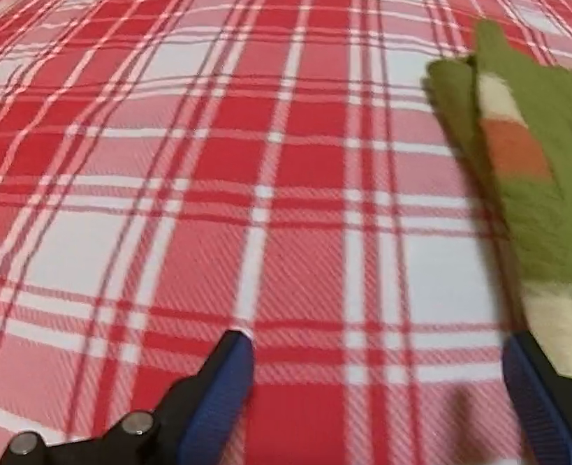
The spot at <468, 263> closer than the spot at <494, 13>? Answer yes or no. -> Yes.
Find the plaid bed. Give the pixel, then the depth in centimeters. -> <178, 169>, 20.3 cm
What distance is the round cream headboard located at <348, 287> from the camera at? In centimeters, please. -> There isn't a round cream headboard in this view.
